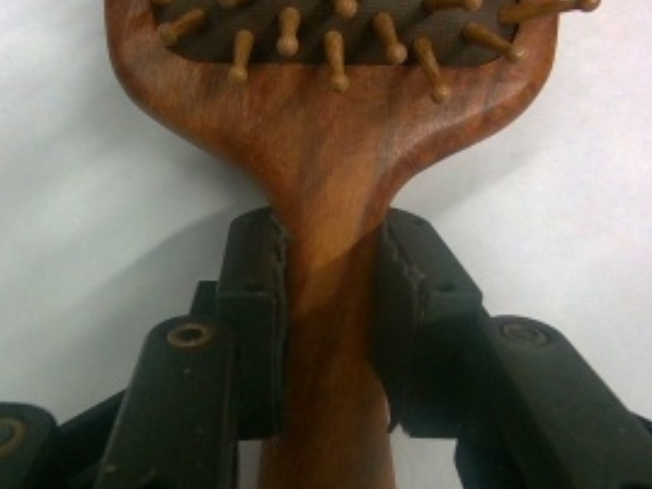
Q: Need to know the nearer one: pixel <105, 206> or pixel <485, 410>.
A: Pixel <485, 410>.
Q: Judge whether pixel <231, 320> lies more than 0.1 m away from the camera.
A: No.
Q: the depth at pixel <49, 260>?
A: 0.111 m.
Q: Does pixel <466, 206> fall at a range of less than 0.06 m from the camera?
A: No.
